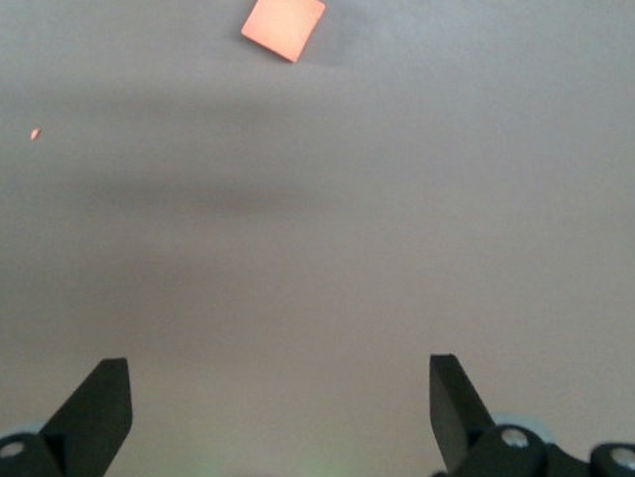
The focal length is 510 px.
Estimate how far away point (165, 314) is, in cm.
63.6
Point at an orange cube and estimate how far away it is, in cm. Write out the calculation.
Position in the image: (282, 19)
Edge pixels: (255, 3), (311, 33)
Size in pixels = √((311 - 255)² + (33 - 3)²) = 64 px
Physical size ≈ 6.2 cm
Distance = focal length × physical size / size in pixels = 510 × 6.2 / 64 = 49.4 cm
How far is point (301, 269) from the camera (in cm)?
62.0
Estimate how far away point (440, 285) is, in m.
0.622
